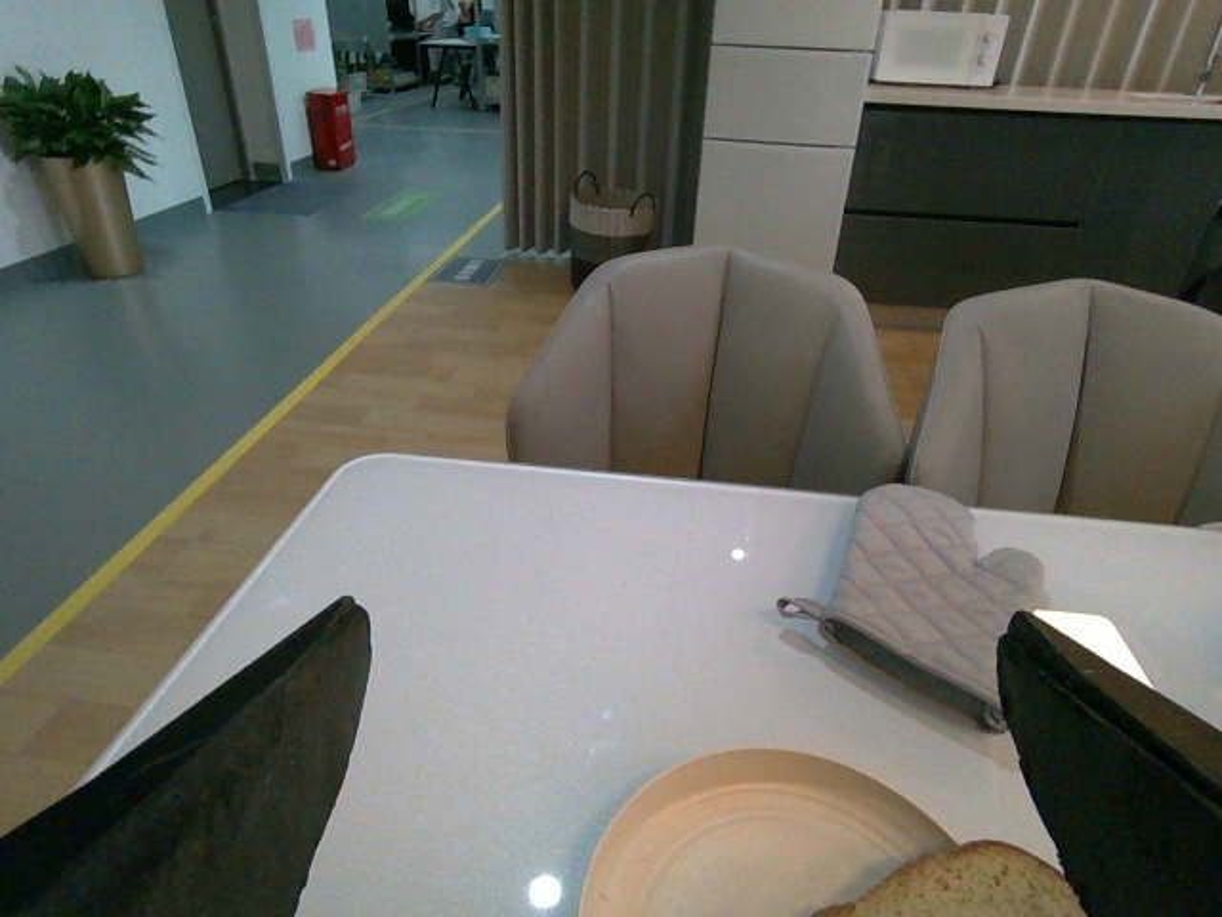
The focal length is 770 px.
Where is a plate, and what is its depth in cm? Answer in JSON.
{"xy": [747, 841], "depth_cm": 45.0}
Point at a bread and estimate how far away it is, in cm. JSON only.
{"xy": [974, 881], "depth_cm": 38.3}
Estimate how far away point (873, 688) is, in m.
0.55
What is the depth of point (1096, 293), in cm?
85.8
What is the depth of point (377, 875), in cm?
43.0
